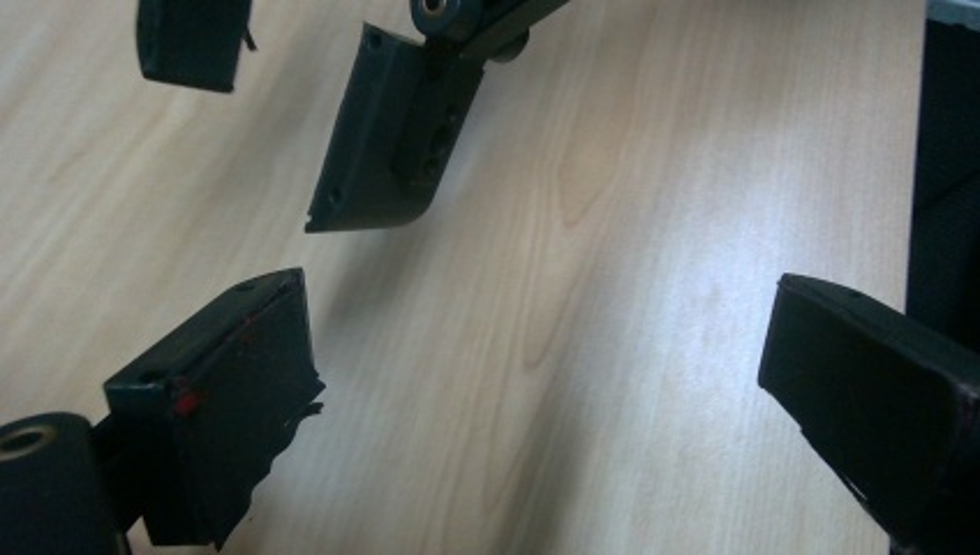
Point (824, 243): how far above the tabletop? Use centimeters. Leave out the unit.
0.0

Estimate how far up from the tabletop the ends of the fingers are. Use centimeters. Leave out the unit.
7.4

